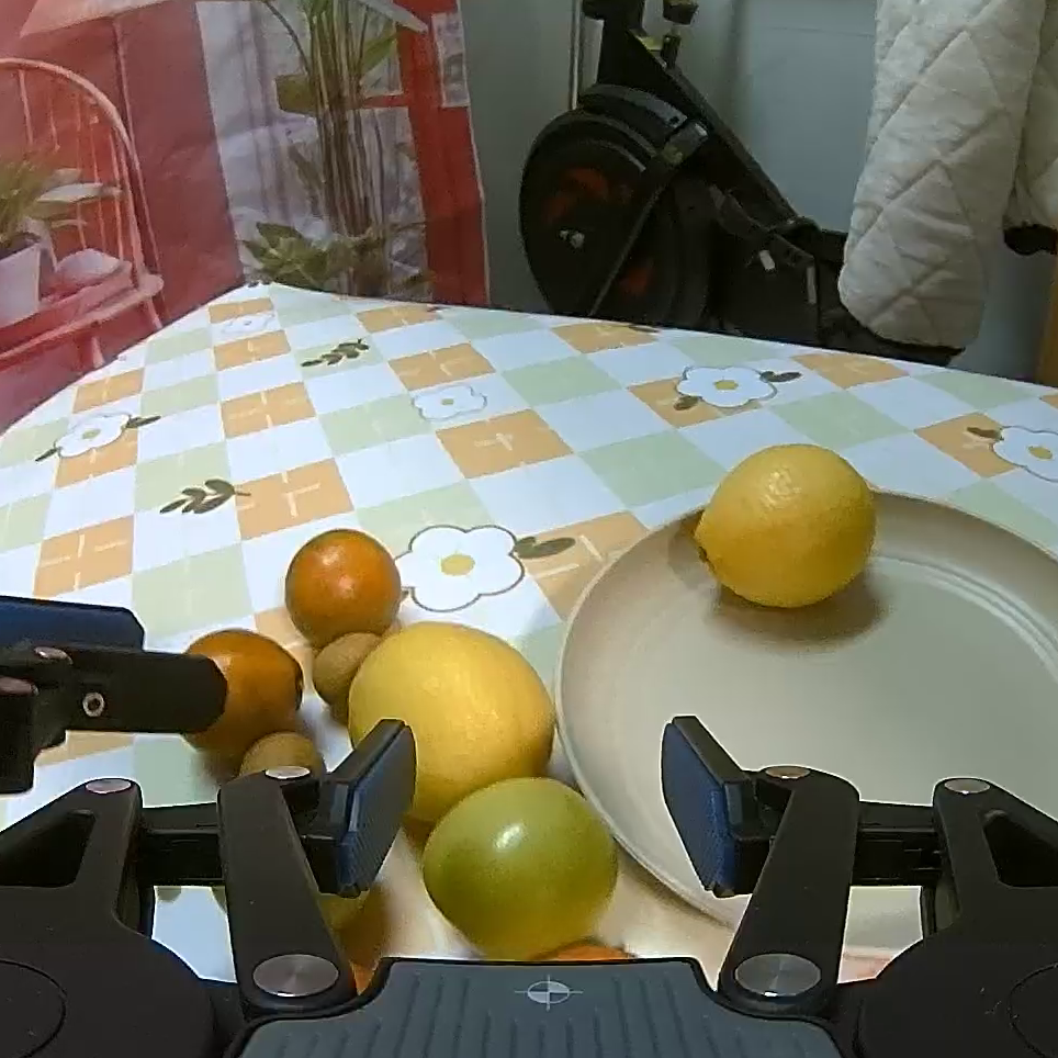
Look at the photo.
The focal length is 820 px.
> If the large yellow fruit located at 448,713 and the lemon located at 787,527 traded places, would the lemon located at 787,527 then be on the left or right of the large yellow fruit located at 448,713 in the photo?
left
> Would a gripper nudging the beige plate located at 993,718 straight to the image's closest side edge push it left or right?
right
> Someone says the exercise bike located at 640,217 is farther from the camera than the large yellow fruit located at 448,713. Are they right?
yes
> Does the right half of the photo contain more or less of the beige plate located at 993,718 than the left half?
more
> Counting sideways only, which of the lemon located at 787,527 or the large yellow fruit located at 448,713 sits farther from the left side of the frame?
the lemon
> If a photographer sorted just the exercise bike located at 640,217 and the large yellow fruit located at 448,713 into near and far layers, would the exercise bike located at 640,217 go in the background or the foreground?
the background
